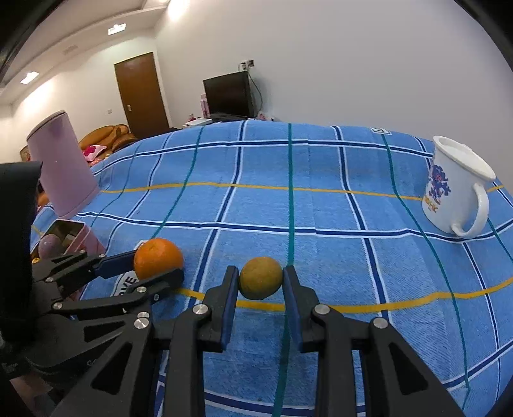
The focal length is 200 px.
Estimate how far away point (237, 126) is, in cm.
30.1
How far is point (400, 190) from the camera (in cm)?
22.6
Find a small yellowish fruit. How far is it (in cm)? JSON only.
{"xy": [260, 283], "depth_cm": 10.8}
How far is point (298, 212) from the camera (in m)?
0.214
